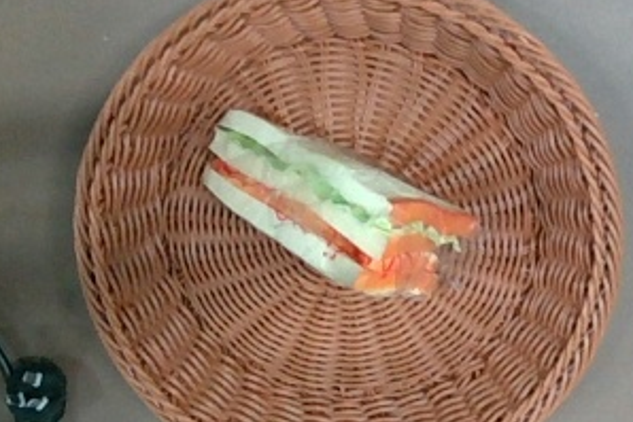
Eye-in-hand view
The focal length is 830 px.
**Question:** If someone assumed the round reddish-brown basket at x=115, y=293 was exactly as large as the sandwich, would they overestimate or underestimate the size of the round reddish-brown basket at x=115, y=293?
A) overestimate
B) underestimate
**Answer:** B

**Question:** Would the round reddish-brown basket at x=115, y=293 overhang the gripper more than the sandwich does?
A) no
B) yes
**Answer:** B

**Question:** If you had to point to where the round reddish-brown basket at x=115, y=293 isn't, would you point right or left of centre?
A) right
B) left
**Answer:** A

